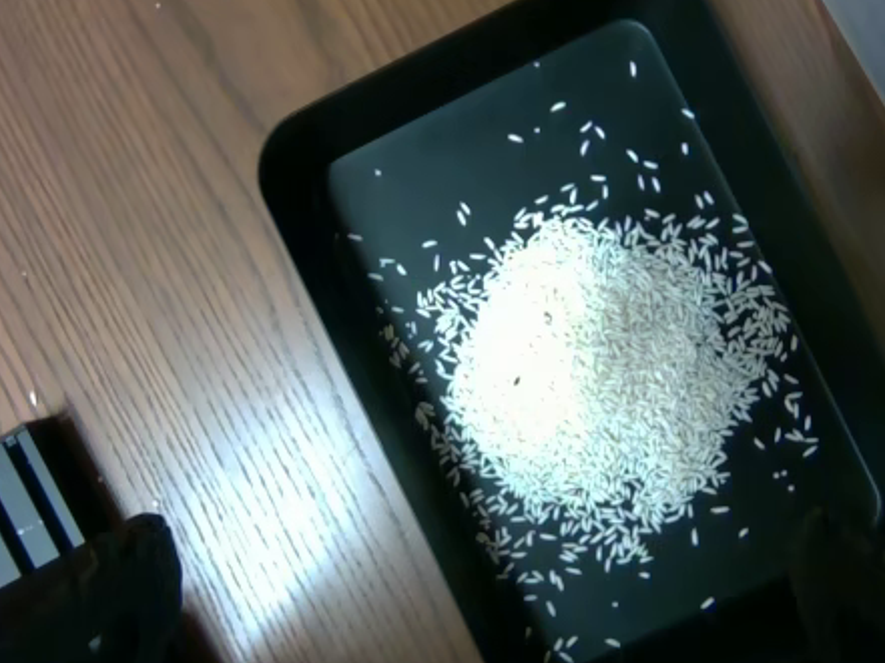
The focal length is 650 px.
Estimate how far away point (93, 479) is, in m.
0.299
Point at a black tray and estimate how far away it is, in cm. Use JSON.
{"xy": [392, 151], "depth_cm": 28.7}
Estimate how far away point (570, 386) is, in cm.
28.3
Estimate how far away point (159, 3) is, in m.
0.297
